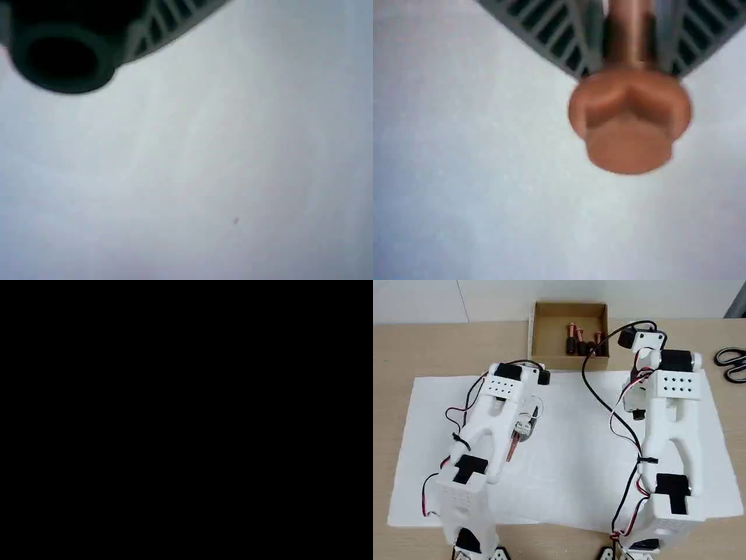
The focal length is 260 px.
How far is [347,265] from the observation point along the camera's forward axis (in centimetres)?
25.6

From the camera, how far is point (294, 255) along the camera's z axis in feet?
0.83
